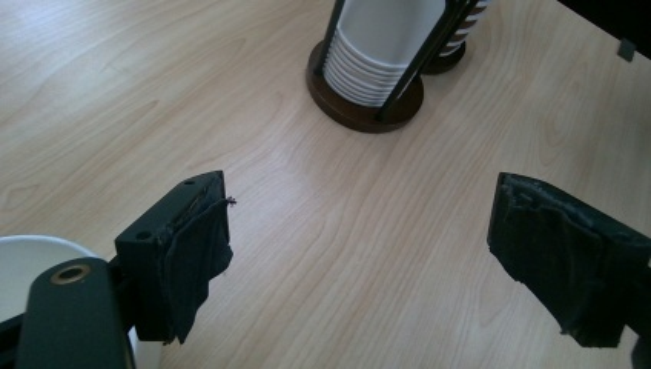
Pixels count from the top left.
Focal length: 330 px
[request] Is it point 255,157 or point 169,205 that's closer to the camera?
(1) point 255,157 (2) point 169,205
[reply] (2)
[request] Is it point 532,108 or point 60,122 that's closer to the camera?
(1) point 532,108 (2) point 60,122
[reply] (2)
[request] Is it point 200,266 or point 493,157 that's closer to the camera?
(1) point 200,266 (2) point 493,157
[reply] (1)
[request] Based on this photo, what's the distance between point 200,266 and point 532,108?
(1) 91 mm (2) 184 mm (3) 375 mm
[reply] (3)
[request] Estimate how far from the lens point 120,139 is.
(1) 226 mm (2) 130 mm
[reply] (1)
